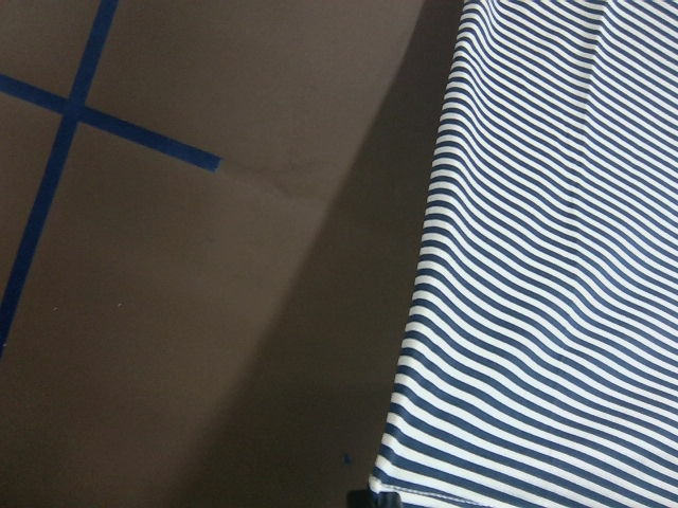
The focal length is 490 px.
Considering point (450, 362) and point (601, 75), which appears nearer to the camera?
point (450, 362)

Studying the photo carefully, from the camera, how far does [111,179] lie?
296 millimetres

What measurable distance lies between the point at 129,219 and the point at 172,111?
70 millimetres

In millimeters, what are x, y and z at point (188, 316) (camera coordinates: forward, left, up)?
(303, 93, -37)

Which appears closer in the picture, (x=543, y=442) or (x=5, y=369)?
(x=543, y=442)

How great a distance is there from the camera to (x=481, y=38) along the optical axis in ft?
0.915

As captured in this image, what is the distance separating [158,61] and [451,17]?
0.573 feet

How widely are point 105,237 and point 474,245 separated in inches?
8.49

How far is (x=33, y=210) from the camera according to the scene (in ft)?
0.937

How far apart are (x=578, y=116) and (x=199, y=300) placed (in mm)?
254

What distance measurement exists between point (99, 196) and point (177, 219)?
1.92 inches

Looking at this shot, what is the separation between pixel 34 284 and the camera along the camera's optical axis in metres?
0.300

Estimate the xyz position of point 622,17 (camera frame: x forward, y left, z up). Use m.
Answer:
(0.307, -0.177, 0.150)

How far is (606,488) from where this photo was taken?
0.227 metres

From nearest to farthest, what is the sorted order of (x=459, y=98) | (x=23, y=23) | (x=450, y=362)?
1. (x=450, y=362)
2. (x=459, y=98)
3. (x=23, y=23)

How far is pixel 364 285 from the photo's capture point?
301 millimetres

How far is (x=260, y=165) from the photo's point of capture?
0.296 m

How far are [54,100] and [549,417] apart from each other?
32.5 cm

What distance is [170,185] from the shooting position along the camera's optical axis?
0.297m

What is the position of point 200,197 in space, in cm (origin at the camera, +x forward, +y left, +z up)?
(29.8, 8.4, 3.6)

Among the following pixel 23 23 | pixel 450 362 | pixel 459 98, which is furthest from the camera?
pixel 23 23

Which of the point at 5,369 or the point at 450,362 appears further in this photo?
the point at 5,369

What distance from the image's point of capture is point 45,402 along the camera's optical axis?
0.303 m
